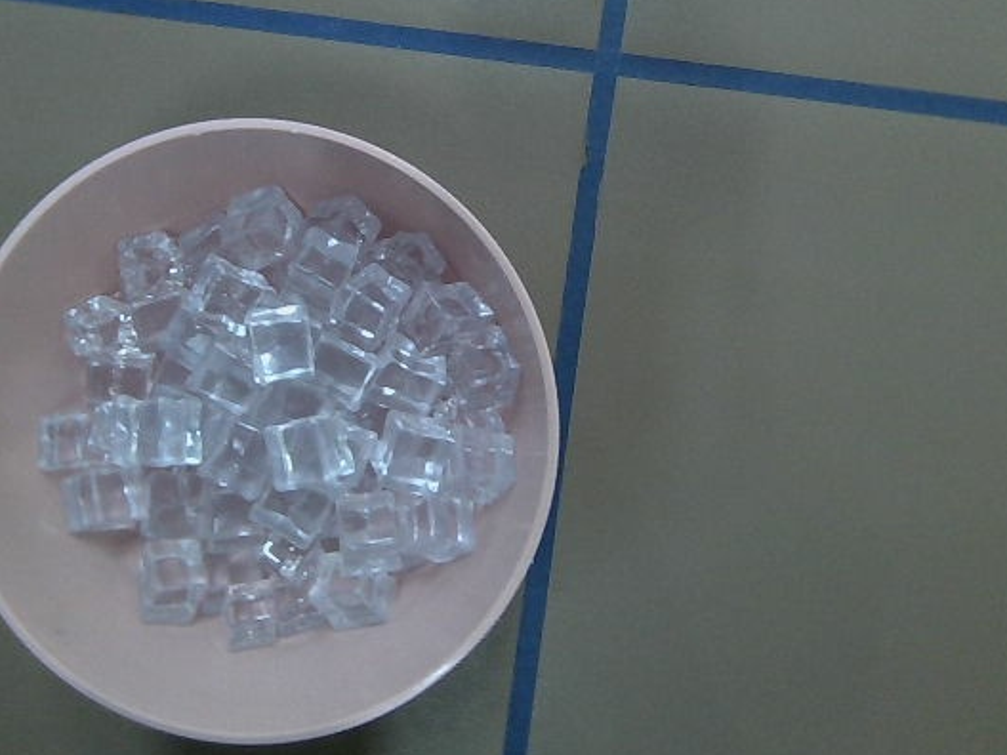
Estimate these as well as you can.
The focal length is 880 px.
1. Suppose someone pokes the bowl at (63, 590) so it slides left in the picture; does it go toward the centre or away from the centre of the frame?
Away from the centre.
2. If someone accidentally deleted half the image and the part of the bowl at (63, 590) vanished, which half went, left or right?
Left.
